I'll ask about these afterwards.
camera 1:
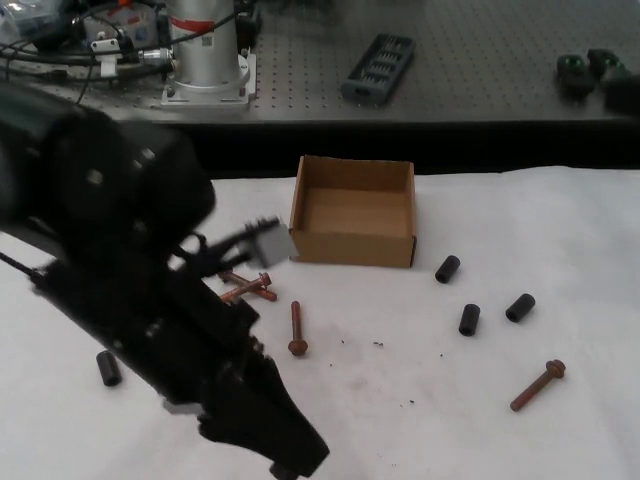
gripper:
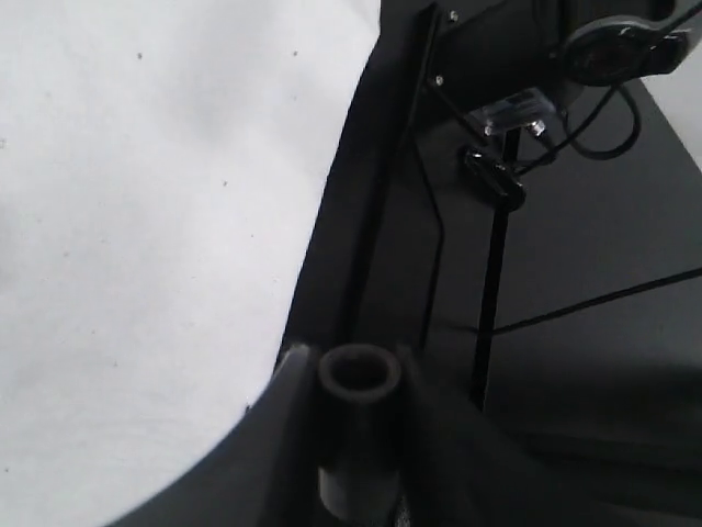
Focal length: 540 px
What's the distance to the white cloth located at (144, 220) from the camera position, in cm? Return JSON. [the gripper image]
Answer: {"answer_cm": 26.8}
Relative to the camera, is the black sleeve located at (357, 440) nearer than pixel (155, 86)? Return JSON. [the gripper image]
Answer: {"answer": true}
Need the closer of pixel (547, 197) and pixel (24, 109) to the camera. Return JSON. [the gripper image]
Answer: {"answer": "pixel (24, 109)"}
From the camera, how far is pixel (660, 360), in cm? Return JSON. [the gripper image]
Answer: {"answer_cm": 62.4}
